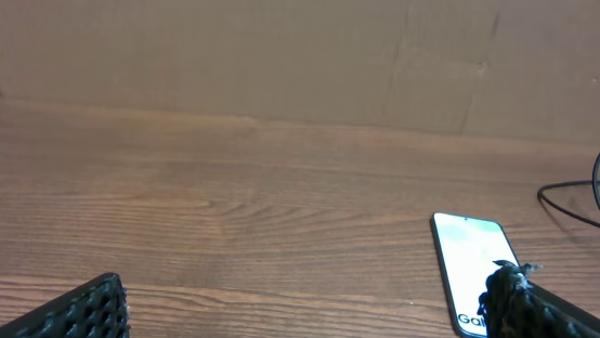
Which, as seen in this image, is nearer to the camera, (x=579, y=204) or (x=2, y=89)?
(x=579, y=204)

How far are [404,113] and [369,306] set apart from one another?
0.409m

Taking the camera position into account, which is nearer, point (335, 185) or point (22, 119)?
point (335, 185)

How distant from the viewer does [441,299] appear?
31.0 cm

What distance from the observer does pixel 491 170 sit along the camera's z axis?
525mm

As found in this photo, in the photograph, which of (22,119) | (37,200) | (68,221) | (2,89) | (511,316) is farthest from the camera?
(2,89)

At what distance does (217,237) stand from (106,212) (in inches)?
4.92

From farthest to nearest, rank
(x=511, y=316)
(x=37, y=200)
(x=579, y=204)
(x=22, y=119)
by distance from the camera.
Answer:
(x=22, y=119)
(x=579, y=204)
(x=37, y=200)
(x=511, y=316)

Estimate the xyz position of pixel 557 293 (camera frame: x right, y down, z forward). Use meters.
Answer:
(0.240, 0.116, 0.329)

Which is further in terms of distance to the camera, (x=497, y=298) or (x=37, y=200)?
(x=37, y=200)

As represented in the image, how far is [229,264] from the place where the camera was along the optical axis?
1.058 ft

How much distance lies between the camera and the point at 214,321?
27.2 centimetres

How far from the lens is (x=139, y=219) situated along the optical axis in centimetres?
36.5

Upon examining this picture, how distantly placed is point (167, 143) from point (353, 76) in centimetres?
31.8

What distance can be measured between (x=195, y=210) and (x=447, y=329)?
26.8 cm

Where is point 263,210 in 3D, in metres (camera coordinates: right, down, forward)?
(-0.041, 0.047, 0.396)

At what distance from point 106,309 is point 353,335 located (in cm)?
23.2

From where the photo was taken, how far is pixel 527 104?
615 mm

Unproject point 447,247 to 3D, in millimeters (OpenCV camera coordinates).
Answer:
(150, 80, 358)

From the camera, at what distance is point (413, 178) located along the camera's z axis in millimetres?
486

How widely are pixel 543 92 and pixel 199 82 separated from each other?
1.932 feet

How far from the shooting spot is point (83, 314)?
72 millimetres

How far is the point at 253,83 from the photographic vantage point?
59.7 centimetres
